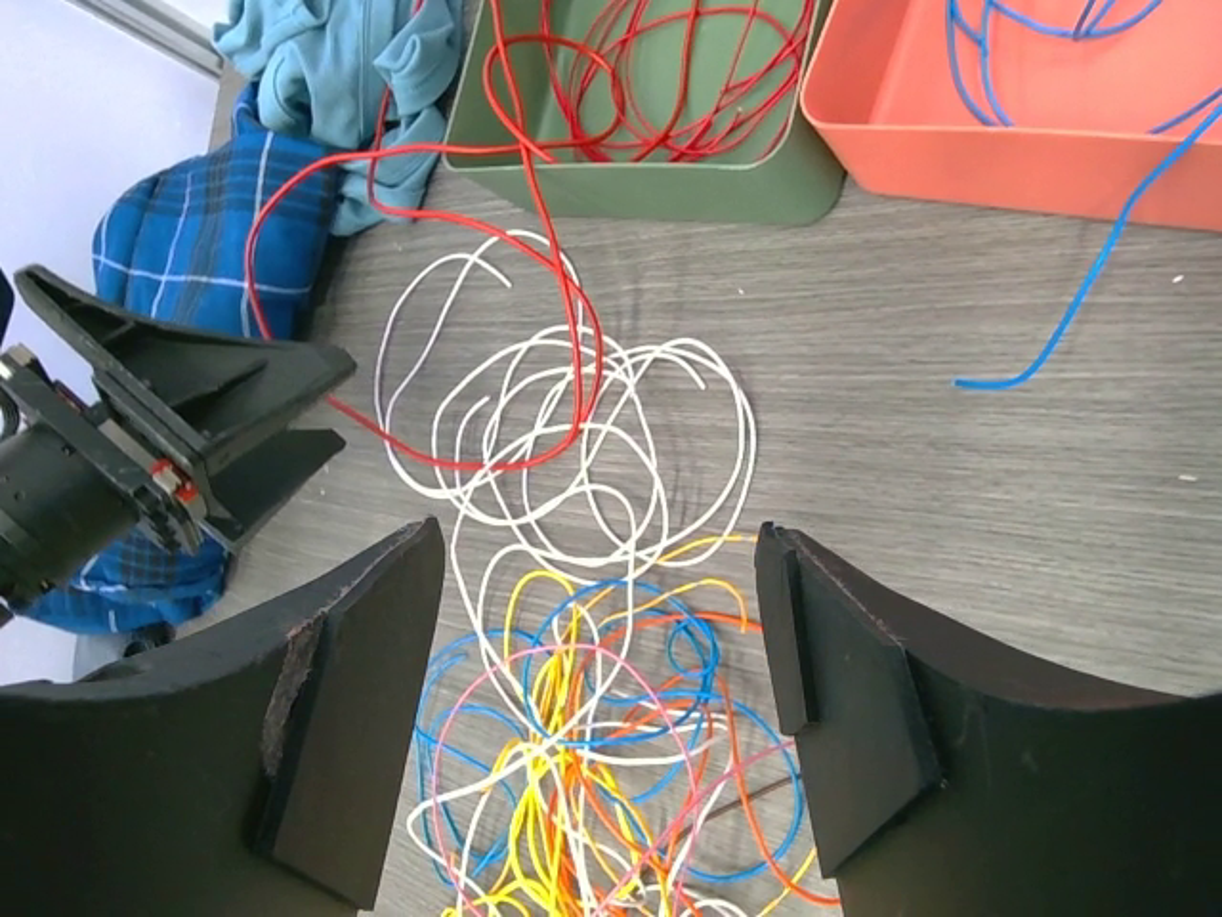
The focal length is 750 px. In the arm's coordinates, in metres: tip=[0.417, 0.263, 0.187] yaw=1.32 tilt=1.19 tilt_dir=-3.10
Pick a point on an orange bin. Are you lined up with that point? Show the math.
Orange bin: at (1083, 100)
Spot straight below the gripper: (858, 585)
Error right in the picture ≈ 0.092 m
Error up in the picture ≈ 0.164 m
Picture right, in the arm's axes = (cos(yaw), sin(yaw)) = (cos(1.32), sin(1.32)) = (0.248, 0.969)
Picture up, in the arm's axes = (-sin(yaw), cos(yaw)) = (-0.969, 0.248)
Move = error right · picture right + error up · picture up = 0.092 · (0.248, 0.969) + 0.164 · (-0.969, 0.248) = (-0.136, 0.130) m
Goal = tip + move = (0.417, 0.263) + (-0.136, 0.130) = (0.281, 0.393) m
Distance to move = √((-0.136)² + 0.130²) = 0.188 m
Lined up (within 0.02 m)? 0.188 ≥ 0.02, so no
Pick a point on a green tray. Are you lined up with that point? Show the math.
Green tray: at (787, 190)
Spot straight below the gripper: (858, 585)
Error right in the picture ≈ -0.004 m
Error up in the picture ≈ 0.145 m
Picture right, in the arm's axes = (cos(yaw), sin(yaw)) = (cos(1.32), sin(1.32)) = (0.248, 0.969)
Picture up, in the arm's axes = (-sin(yaw), cos(yaw)) = (-0.969, 0.248)
Move = error right · picture right + error up · picture up = -0.004 · (0.248, 0.969) + 0.145 · (-0.969, 0.248) = (-0.141, 0.032) m
Goal = tip + move = (0.417, 0.263) + (-0.141, 0.032) = (0.276, 0.295) m
Distance to move = √((-0.141)² + 0.032²) = 0.145 m
Lined up (within 0.02 m)? 0.145 ≥ 0.02, so no
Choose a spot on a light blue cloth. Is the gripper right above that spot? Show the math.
Light blue cloth: at (325, 58)
Spot straight below the gripper: (858, 585)
Error right in the picture ≈ -0.257 m
Error up in the picture ≈ 0.298 m
Picture right, in the arm's axes = (cos(yaw), sin(yaw)) = (cos(1.32), sin(1.32)) = (0.248, 0.969)
Picture up, in the arm's axes = (-sin(yaw), cos(yaw)) = (-0.969, 0.248)
Move = error right · picture right + error up · picture up = -0.257 · (0.248, 0.969) + 0.298 · (-0.969, 0.248) = (-0.352, -0.175) m
Goal = tip + move = (0.417, 0.263) + (-0.352, -0.175) = (0.065, 0.088) m
Distance to move = √((-0.352)² + (-0.175)²) = 0.393 m
Lined up (within 0.02 m)? 0.393 ≥ 0.02, so no
